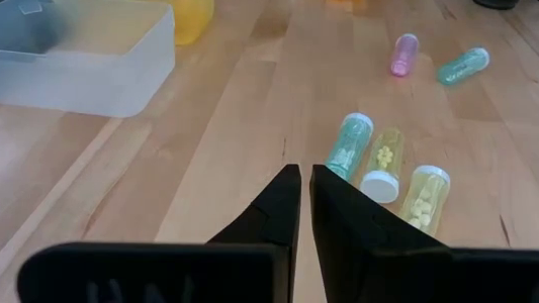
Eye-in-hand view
The vertical direction in the picture that takes the teal bottle @ (472, 61) to the white cap @ (378, 185) is down.
The teal bottle @ (472, 61), as compared with the white cap @ (378, 185), is found further to the right in the image.
Pushing the white cap @ (378, 185) to the teal bottle @ (472, 61) moves it, in depth from the camera, farther
Direction to move the gripper sideways, away from the pink bottle @ (406, 51): left.
